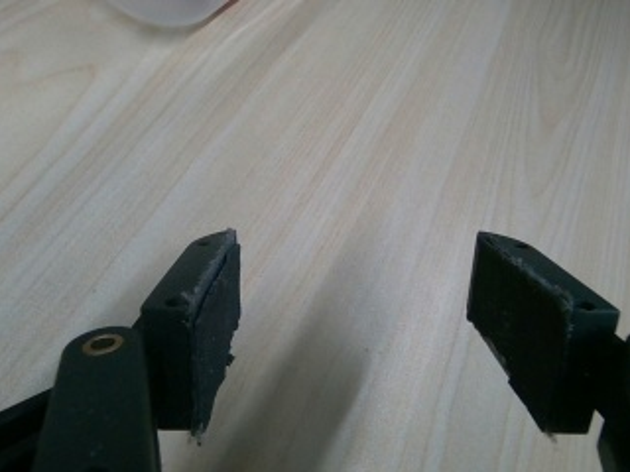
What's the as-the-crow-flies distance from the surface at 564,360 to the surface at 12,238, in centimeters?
About 13.5 centimeters
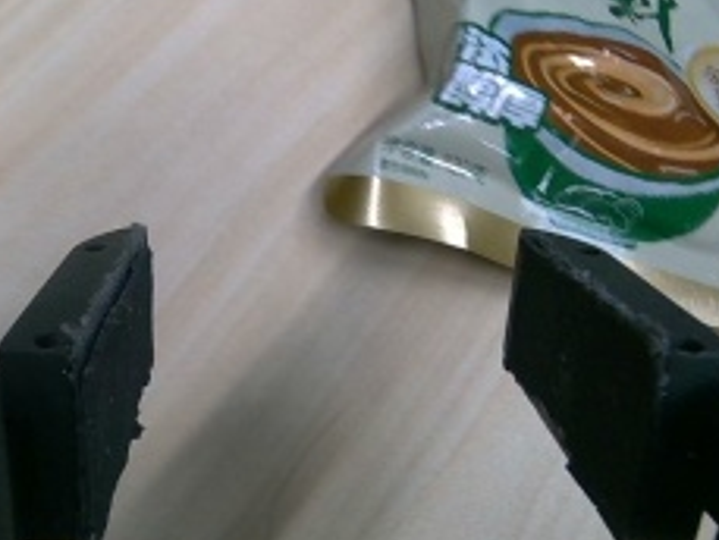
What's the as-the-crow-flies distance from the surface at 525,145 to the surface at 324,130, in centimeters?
About 4.6 centimeters
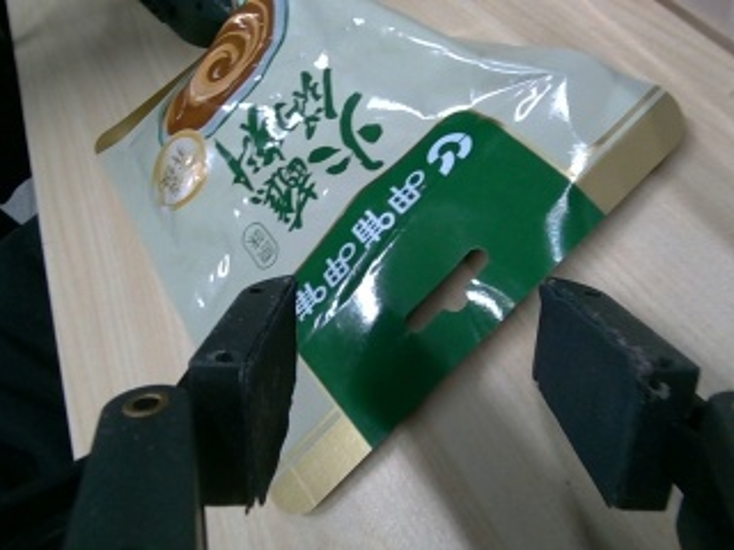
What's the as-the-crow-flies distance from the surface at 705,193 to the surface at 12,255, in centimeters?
About 31.9 centimeters
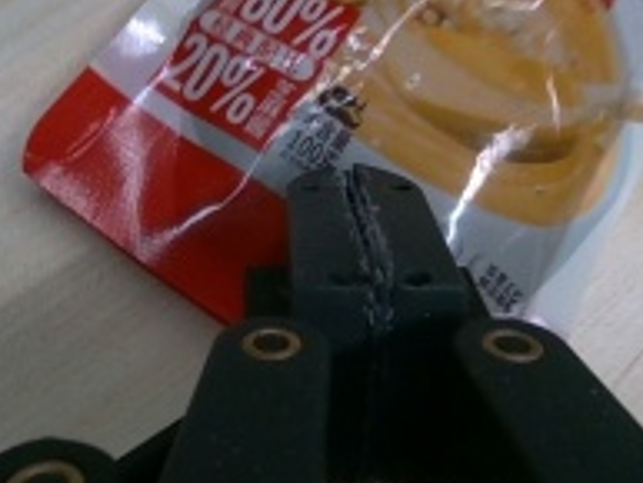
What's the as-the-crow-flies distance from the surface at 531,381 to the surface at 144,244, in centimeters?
About 6.8 centimeters
